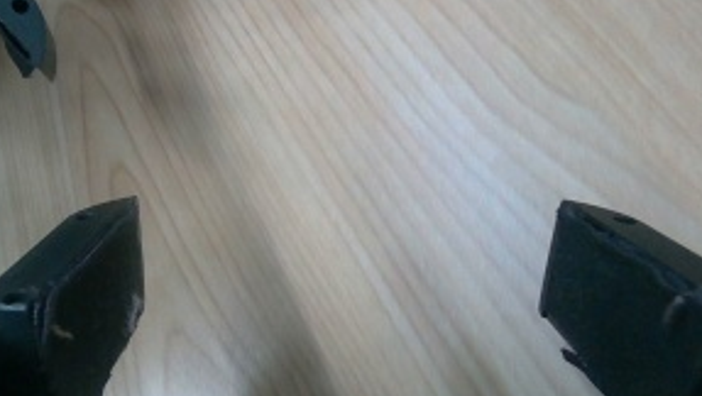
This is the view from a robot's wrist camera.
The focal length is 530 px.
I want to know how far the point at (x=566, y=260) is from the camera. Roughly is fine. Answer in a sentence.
Looking through the camera, the point at (x=566, y=260) is about 4 inches away.
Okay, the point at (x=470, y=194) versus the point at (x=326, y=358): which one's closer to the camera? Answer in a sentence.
Weighing the point at (x=470, y=194) against the point at (x=326, y=358) for camera distance, the nearer is the point at (x=326, y=358).
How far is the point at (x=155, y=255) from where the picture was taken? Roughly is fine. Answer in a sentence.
The depth of the point at (x=155, y=255) is 6 inches.
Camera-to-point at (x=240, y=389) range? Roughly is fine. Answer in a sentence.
Relative to the camera, the point at (x=240, y=389) sits at a depth of 5 inches.
